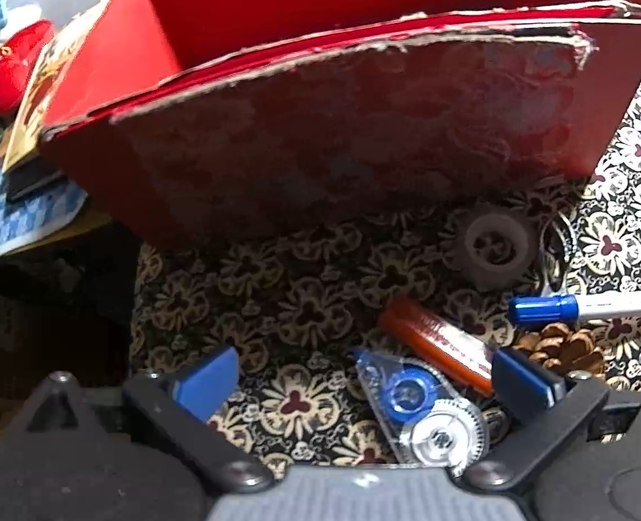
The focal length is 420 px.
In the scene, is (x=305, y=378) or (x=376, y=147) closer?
(x=376, y=147)

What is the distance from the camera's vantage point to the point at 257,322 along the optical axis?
0.285m

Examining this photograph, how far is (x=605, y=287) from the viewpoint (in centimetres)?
22.4

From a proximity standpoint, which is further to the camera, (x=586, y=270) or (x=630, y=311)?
(x=586, y=270)

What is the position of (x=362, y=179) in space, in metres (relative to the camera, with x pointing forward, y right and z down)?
(0.245, 0.024, -0.048)

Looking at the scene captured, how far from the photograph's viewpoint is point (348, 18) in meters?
0.330

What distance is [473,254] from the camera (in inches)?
9.99

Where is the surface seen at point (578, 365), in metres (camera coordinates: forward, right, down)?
(0.193, 0.139, 0.059)

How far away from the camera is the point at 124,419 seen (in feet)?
0.287

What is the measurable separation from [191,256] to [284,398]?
0.139 meters

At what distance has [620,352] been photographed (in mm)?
201

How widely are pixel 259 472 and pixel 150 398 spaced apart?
0.119 feet

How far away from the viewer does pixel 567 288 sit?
23.2 centimetres

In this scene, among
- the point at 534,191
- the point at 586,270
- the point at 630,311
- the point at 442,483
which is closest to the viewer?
the point at 442,483

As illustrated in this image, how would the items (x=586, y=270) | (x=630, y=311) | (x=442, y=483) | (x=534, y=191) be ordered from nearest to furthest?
(x=442, y=483) < (x=630, y=311) < (x=586, y=270) < (x=534, y=191)

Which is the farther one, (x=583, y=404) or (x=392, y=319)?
(x=392, y=319)

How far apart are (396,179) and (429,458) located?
163 mm

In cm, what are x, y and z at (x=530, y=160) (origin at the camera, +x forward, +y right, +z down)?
(23.8, 13.3, -6.4)

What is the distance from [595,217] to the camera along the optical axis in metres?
0.247

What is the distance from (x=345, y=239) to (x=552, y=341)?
0.153m

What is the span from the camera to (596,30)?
5.54 inches

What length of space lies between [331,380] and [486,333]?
99mm

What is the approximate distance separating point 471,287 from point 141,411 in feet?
0.715
